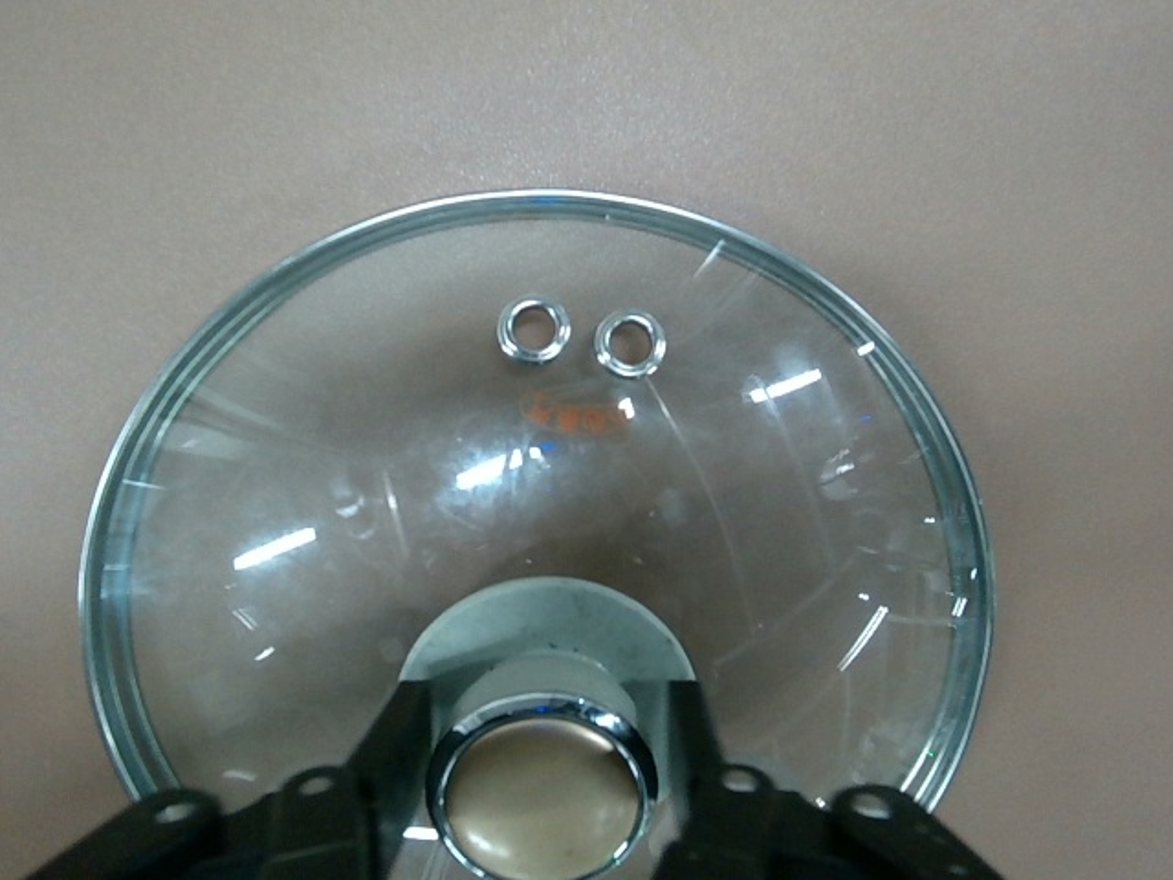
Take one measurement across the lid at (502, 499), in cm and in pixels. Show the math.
Real size ≈ 22.8 cm
Endpoints: (95, 500), (975, 498)
Size in the image = √((975 − 95)² + (500 − 498)²) = 880 px
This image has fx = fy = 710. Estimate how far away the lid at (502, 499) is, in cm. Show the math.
Distance = focal length × real size ÷ size in the image = 710 × 22.8 ÷ 880 = 18.4 cm
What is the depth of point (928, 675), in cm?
20.1
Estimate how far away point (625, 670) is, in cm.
15.7
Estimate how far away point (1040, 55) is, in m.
0.167
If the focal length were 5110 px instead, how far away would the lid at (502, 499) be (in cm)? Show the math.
Distance = focal length × real size ÷ size in the image = 5110 × 22.8 ÷ 880 = 132.4 cm
